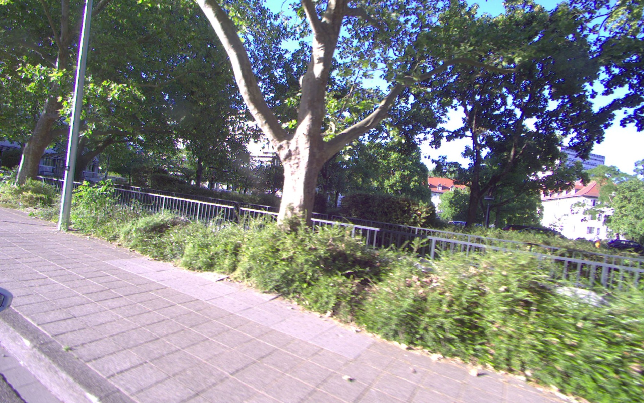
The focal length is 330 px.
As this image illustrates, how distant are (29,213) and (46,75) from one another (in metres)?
3.73

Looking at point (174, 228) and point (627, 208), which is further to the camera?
point (627, 208)

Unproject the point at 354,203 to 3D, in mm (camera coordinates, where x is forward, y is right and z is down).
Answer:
(12359, 1165, -265)

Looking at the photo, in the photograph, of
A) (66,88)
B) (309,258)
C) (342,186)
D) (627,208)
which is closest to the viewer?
(309,258)

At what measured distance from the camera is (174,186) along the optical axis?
57.9 feet

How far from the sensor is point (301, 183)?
5389 millimetres

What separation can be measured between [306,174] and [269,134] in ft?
2.98

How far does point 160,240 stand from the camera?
20.5ft

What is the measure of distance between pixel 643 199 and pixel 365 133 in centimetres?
5655

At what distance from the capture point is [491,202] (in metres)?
24.1

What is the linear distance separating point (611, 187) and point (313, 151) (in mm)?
71672

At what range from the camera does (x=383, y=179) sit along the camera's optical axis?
4989cm

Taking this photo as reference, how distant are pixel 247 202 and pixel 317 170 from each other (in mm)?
9848

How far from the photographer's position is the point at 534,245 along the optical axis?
28.1 ft

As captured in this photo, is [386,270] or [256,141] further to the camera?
[256,141]

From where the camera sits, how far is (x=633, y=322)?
10.5 feet

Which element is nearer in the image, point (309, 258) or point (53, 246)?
point (309, 258)

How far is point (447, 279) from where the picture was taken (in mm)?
4127

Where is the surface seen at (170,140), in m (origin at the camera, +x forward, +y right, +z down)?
(28.85, -13.31, -5.86)

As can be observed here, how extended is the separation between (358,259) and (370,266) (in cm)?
25

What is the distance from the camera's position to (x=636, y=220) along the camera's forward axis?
4476cm

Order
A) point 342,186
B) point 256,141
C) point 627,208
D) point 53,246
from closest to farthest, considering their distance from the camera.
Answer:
point 53,246, point 256,141, point 342,186, point 627,208

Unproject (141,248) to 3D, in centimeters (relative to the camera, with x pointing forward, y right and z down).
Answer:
(622, -342, 68)
